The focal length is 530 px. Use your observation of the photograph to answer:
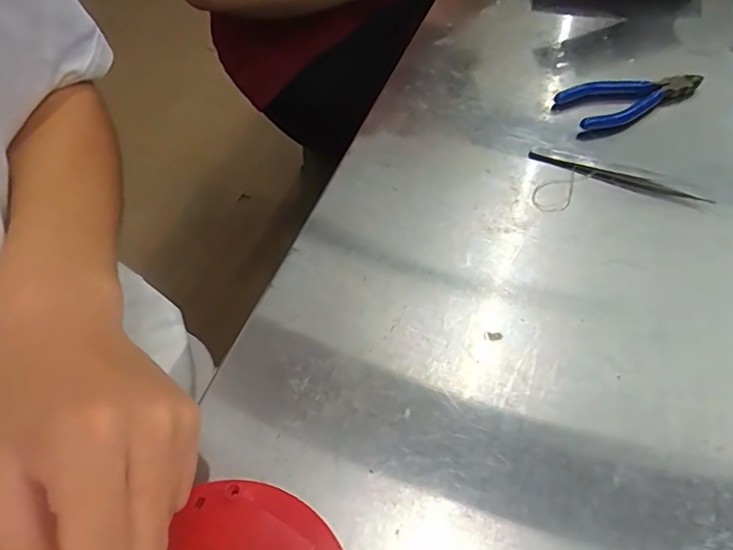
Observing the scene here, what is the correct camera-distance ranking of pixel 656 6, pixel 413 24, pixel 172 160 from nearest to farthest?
pixel 656 6 → pixel 413 24 → pixel 172 160

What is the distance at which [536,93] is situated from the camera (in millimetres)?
460

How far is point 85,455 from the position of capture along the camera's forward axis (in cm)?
17.1

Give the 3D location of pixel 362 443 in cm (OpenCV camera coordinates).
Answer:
(-0.6, 22.5, 70.7)

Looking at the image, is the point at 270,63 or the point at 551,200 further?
the point at 270,63

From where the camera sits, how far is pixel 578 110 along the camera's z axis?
44.2 centimetres

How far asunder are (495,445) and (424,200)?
0.381 m

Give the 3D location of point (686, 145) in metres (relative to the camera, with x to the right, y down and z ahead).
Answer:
(0.252, -0.102, 0.417)

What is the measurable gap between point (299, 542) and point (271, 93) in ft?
1.956

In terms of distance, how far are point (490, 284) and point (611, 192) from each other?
125 mm

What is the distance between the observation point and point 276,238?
1.305 m

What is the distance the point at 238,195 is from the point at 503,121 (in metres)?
1.050

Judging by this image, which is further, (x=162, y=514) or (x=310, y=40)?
(x=310, y=40)

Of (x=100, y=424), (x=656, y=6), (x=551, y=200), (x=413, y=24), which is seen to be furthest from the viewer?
(x=413, y=24)

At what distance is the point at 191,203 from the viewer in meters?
1.400

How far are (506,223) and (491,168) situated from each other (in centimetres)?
5.2

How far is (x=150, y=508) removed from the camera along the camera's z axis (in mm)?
190

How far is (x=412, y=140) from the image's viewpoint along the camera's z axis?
0.413 m

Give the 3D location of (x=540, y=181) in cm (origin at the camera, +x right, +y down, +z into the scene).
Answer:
(12.7, -6.8, 38.6)

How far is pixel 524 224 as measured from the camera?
1.200 feet

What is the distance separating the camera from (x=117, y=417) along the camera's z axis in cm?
17.9

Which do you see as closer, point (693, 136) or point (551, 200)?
point (551, 200)

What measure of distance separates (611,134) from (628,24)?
172 millimetres
